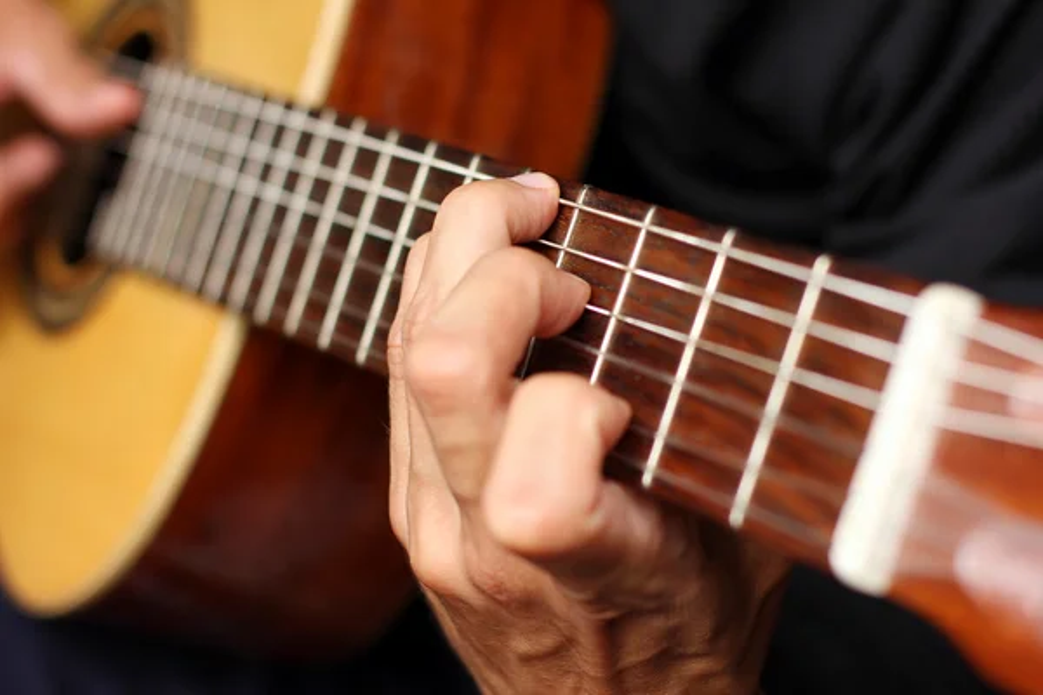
How far does the rosewood fretboard @ (647, 325) lie from the point of view of this shot, in centimeters?
35.1
